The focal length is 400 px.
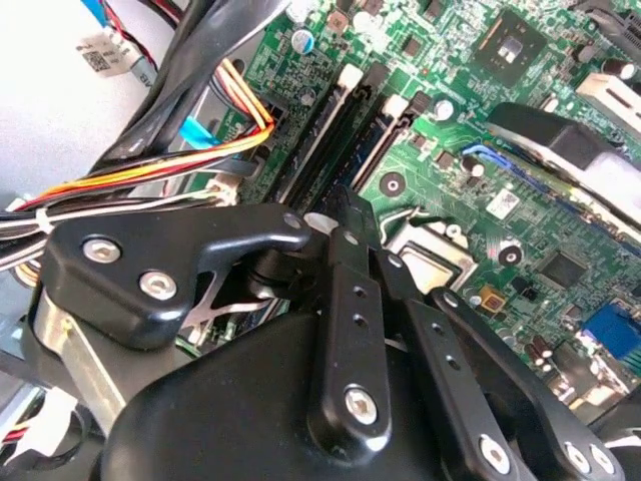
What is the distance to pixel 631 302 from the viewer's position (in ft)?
0.71

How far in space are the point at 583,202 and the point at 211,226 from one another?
0.11 m

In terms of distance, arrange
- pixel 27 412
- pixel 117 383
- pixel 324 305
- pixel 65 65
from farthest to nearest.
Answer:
pixel 65 65, pixel 27 412, pixel 324 305, pixel 117 383

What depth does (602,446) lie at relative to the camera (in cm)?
8.8

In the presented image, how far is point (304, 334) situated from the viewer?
8.4 cm

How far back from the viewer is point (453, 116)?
0.17 metres

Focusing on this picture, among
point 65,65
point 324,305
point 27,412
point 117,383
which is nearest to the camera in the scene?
point 117,383

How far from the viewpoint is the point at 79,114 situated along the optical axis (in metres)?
0.18

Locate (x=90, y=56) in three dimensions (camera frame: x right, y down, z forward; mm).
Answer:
(-69, -55, 119)

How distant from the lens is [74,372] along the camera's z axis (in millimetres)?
73

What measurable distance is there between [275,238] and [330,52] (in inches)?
3.57

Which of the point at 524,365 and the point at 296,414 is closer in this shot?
the point at 296,414

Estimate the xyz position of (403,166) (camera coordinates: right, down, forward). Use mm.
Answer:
(38, -32, 180)

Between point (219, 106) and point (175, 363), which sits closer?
point (175, 363)

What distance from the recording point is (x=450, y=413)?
72 mm

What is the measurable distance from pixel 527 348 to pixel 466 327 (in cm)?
14.8

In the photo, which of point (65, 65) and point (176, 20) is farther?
point (65, 65)

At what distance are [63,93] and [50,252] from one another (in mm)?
146

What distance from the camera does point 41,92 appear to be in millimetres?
178

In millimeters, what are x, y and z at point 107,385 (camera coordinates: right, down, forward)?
(-35, 25, 65)

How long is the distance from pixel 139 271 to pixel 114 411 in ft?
0.08

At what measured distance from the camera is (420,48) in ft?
0.52
